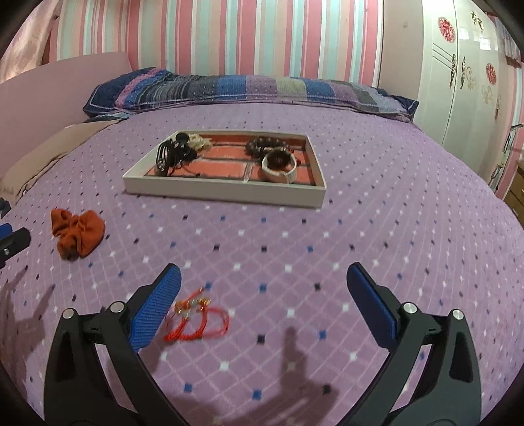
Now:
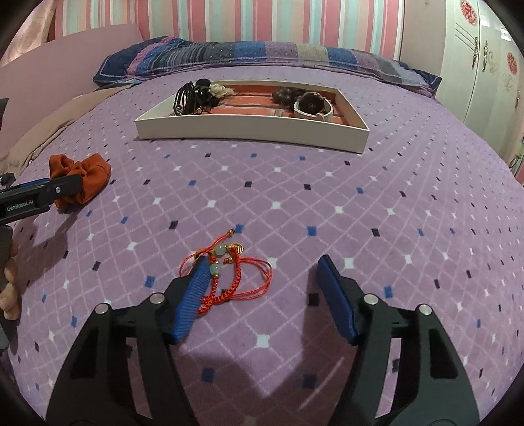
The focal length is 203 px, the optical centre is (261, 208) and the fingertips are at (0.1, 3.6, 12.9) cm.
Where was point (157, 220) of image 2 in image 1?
[146, 276]
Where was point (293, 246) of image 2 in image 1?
[248, 299]
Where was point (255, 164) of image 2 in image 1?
[223, 228]
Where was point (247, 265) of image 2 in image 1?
[213, 313]
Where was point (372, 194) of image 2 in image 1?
[321, 251]
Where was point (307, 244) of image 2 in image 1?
[258, 298]
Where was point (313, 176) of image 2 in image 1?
[271, 238]
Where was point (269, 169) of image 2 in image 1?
[234, 232]
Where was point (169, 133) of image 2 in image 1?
[152, 191]
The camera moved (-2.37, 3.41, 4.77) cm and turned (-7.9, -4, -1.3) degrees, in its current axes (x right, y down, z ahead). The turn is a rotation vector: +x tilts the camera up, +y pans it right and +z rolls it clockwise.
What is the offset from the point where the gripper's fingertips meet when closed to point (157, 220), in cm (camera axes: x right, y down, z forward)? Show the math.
Match in image 1: (146, 276)
Lens distortion: too large to triangulate
Depth by eye ≈ 15.3 cm
Right of the camera ≈ -8.7 cm
Down from the camera ≈ 1.0 cm
Offset = (right, down, depth) - fingertips = (-8.7, 1.0, 15.3) - (0.1, 3.6, 12.9) = (-8.8, -2.6, 2.4) cm
Would the fingertips close on that exact spot? no
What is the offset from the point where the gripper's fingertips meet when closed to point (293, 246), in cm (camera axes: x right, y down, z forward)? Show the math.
Match in image 1: (248, 299)
Lens distortion: too large to triangulate
Depth by eye ≈ 13.8 cm
Right of the camera = (x - centre x) × depth / focal length = (293 - 261) × 13.8 / 203 = 2.2 cm
Down from the camera = (y - centre y) × depth / focal length = (246 - 208) × 13.8 / 203 = 2.6 cm
Offset = (right, down, depth) - fingertips = (2.2, 2.6, 13.8) - (0.1, 3.6, 12.9) = (2.1, -1.0, 0.9) cm
Would the fingertips close on that exact spot? maybe
